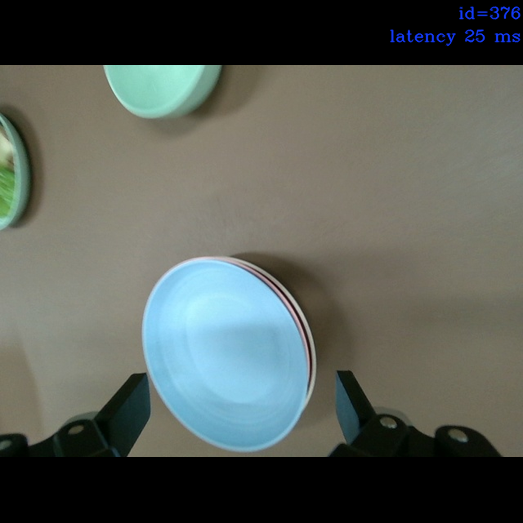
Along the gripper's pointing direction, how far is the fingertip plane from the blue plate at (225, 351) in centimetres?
Approx. 17.7 centimeters.
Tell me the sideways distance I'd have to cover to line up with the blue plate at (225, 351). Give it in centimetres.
3.0 centimeters left.
